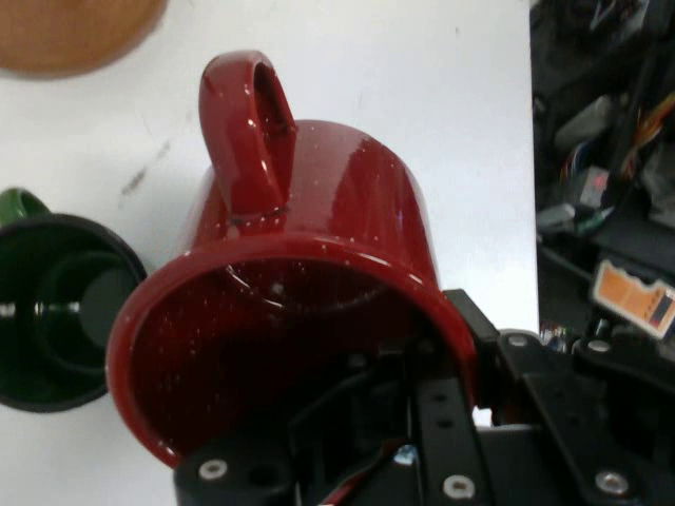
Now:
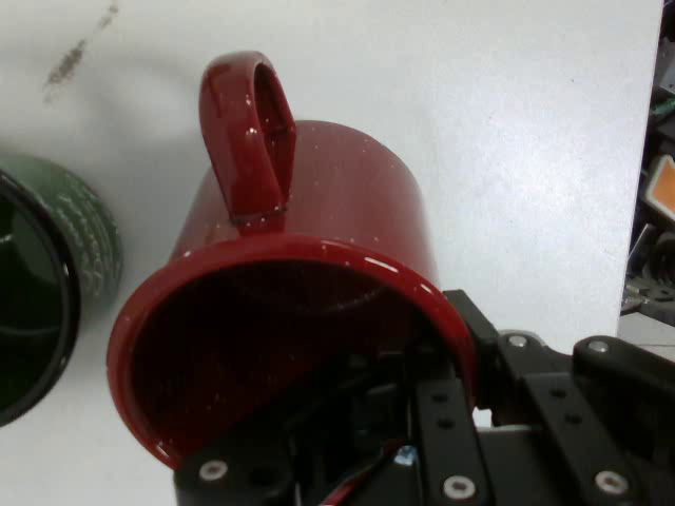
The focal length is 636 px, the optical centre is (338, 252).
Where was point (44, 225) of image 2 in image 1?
[132, 260]
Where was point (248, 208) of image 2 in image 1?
moved
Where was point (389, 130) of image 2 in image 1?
hidden
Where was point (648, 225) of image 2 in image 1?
[602, 320]
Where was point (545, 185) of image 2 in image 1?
[469, 243]
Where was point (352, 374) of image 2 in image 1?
moved
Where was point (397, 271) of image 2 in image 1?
moved
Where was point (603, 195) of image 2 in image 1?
[511, 248]
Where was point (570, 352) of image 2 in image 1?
hidden
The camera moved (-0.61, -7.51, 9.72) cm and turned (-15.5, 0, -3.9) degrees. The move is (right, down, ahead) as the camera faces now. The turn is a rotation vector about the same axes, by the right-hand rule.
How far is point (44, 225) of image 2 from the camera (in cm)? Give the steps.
Match in image 1: (132, 260)
Lens distortion: small
With the camera's turn undone = (132, 260) rotated by (15.5, 0, 3.9) degrees = (130, 69)
Shift in y = 69 - 225 = -156 px
Pixels from centre = 69 - 252 = -183 px
Depth = (focal length × move down - pixels from centre × move ahead) / shift = (636 × (-7.51) - (-183) × 9.72) / (-156) = (-4776.36 - (-1778.76)) / (-156) = -2997.6 / (-156) = 19.2 cm
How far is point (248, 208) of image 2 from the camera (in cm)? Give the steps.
Match in image 1: it moved, so can't triangulate
Depth ≈ 14.5 cm
